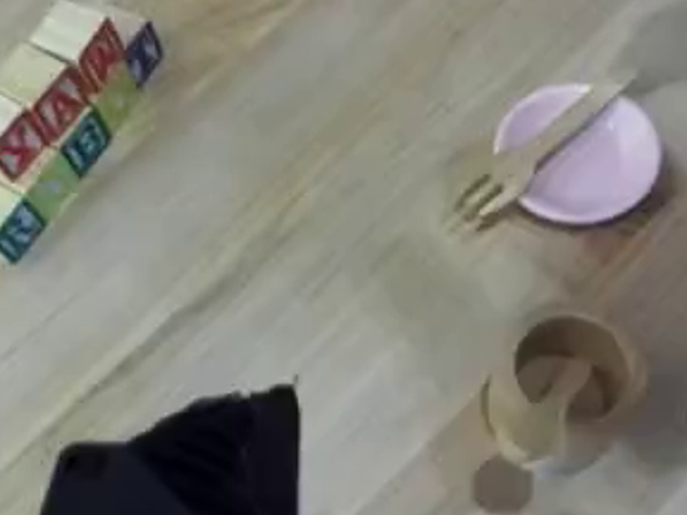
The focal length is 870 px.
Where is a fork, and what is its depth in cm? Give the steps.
Pixel: (494, 189)
Endpoints: (466, 219), (596, 83)
Apparent size = √((596 − 466)² + (219 − 83)²) = 188 px
Real size ≈ 9.4 cm
Depth = focal length × real size / apparent size = 870 × 9.4 / 188 = 43.5 cm
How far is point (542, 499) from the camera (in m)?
0.383
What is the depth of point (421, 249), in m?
0.434
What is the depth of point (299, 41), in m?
0.489
